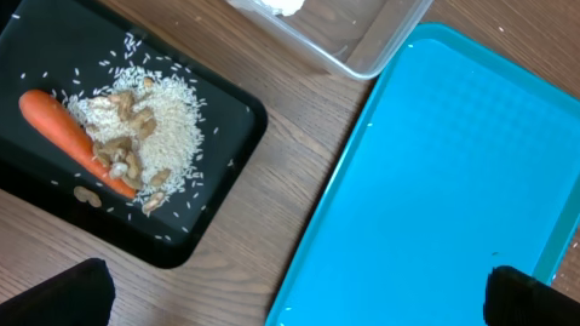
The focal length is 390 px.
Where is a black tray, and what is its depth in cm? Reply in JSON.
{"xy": [34, 30], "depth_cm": 36.9}
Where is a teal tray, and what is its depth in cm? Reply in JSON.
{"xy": [477, 153], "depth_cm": 45.8}
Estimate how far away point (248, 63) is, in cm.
40.8
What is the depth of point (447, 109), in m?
0.447
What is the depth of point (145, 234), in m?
0.404
